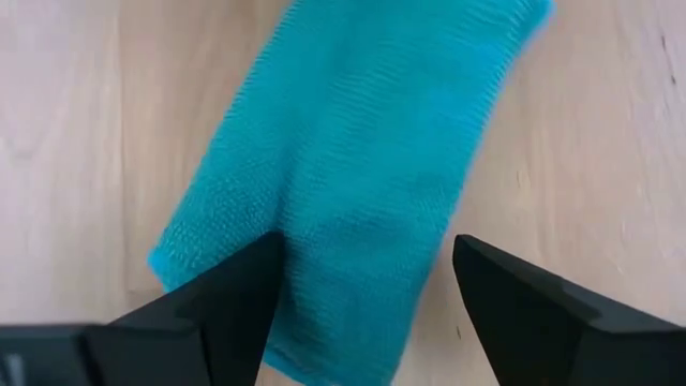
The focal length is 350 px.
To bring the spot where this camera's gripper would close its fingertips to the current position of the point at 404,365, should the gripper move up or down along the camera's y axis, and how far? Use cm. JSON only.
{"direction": "down", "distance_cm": 3.9}

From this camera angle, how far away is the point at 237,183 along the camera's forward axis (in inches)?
4.42

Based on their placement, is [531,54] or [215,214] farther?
[531,54]

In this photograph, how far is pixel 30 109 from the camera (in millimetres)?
116

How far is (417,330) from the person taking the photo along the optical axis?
0.392 feet

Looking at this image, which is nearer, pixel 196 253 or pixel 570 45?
pixel 196 253

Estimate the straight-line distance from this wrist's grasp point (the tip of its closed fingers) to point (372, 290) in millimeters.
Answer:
13

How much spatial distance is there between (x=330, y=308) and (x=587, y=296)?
0.069 m

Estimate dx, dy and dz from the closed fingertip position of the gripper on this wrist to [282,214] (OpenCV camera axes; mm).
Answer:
(-30, -12, 4)

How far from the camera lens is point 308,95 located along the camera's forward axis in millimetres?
118

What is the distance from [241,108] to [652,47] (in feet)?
0.518

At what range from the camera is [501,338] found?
0.274 feet

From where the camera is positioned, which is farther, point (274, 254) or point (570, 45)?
point (570, 45)

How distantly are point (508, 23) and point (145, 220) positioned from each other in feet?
0.468

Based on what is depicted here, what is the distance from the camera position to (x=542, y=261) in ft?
0.409

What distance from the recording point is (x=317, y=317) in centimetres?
11.1

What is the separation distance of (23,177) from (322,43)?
10.9 cm

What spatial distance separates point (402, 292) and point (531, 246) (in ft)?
0.168

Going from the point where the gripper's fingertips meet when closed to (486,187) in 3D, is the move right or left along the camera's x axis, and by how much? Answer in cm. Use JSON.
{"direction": "right", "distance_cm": 4.1}

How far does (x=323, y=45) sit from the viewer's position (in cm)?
12.1

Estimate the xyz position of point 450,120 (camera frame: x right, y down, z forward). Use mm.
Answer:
(37, -25, 120)

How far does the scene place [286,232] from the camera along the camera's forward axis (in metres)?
0.113

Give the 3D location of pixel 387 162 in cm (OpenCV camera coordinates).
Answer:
(1.5, -1.1, 11.7)

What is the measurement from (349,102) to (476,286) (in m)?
0.070

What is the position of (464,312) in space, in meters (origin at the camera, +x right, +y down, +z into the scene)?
(0.042, 0.041, 0.121)
